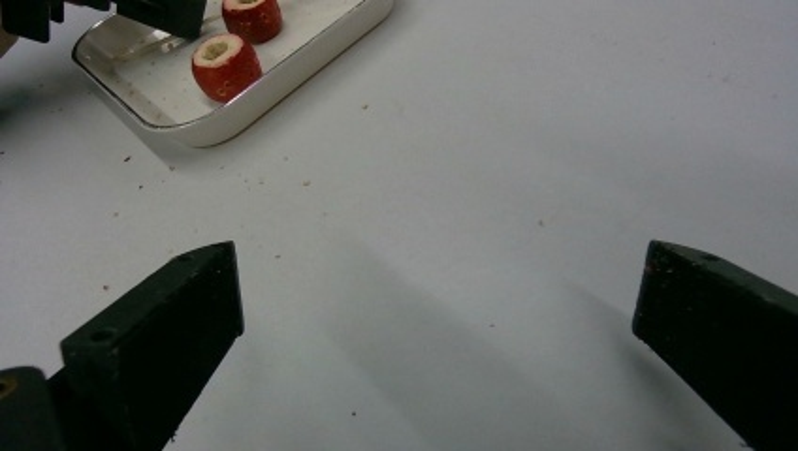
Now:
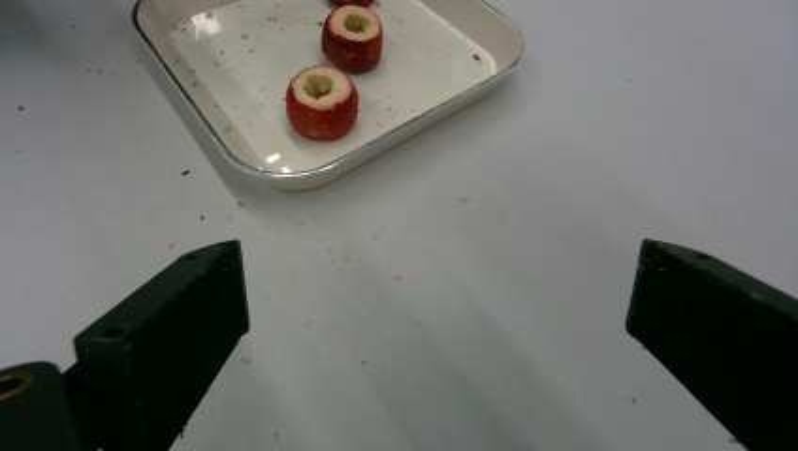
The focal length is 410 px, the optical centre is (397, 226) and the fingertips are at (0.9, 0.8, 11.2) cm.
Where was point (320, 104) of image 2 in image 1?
[216, 62]
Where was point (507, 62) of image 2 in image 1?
out of view
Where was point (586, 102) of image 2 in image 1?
out of view
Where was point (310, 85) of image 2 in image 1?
[209, 53]
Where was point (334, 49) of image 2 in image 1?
[234, 25]
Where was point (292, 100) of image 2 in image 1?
[194, 68]
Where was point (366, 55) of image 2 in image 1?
[262, 20]
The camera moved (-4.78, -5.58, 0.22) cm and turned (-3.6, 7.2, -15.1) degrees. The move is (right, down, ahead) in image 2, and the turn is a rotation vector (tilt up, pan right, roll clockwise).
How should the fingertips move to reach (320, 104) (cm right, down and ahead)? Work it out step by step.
Same point in image 1: (216, 62)
Lens distortion: small
Corrected for the turn = (216, 62) rotated by (3.6, -7.2, 15.1) degrees = (203, -33)
Shift in y = -33 − 104 = -137 px
Pixels from centre = -33 − 226 = -259 px
Depth = (focal length × move down − pixels from centre × move ahead) / shift = (410 × (-5.58) − (-259) × 0.22) / (-137) = (-2287.8 − (-56.98)) / (-137) = -2230.82 / (-137) = 16.3 cm
Right of the camera = (x − centre x) × depth / focal length = (320 − 397) × 16.3 / 410 = -3.1 cm
Down from the camera = (y − centre y) × depth / focal length = (104 − 226) × 16.3 / 410 = -4.9 cm
From the fingertips = (right, down, depth) − fingertips = (-3.1, -4.9, 16.3) − (0.9, 0.8, 11.2) = (-4.0, -5.7, 5.1) cm
Between the fingers? no
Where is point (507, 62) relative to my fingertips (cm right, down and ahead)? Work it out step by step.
Same point in image 1: out of view, so can't triangulate
Estimated depth ≈ 20.0 cm
Right of the camera = (x − centre x) × depth / focal length = (507 − 397) × 20.0 / 410 = 5.4 cm
Down from the camera = (y − centre y) × depth / focal length = (62 − 226) × 20.0 / 410 = -8.0 cm
From the fingertips = (right, down, depth) − fingertips = (5.4, -8.0, 20.0) − (0.9, 0.8, 11.2) = (4.5, -8.8, 8.8) cm
Between the fingers? no
